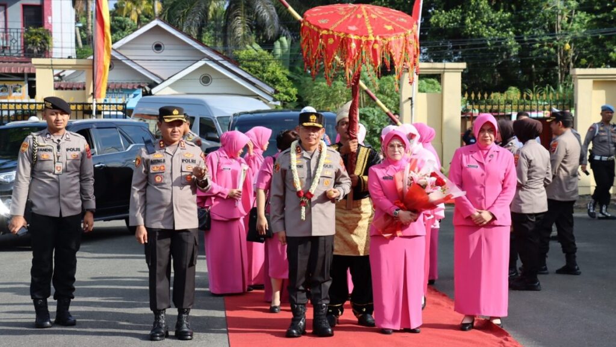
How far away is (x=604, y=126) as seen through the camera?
1502 cm

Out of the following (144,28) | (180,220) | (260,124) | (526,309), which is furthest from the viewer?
(144,28)

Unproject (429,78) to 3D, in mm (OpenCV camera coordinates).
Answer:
(5336, -4197, 36188)

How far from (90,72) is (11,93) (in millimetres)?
14799

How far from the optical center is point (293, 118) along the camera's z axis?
42.8ft

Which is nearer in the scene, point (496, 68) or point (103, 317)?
point (103, 317)

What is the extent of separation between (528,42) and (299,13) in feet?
38.7

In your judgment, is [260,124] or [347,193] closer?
[347,193]

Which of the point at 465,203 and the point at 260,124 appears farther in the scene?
the point at 260,124

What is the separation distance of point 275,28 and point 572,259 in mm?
33959

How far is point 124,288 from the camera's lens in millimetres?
9617

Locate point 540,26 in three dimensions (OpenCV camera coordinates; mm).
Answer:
(9854, -6234, 34844)

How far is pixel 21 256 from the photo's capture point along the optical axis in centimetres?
1195

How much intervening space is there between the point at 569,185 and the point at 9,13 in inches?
1348

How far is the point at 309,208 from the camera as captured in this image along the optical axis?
23.6 ft

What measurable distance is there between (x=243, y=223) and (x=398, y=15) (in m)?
3.11

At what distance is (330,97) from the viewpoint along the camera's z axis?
1209 inches

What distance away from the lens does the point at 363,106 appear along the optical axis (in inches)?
1082

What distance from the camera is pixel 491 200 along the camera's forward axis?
7.52m

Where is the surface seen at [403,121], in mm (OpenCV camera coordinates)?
(2173, -1186, 18734)

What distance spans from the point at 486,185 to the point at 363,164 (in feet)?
3.74

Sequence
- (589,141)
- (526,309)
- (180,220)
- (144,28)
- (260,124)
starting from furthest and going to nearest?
(144,28)
(589,141)
(260,124)
(526,309)
(180,220)

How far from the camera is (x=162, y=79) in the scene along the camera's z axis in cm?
3588
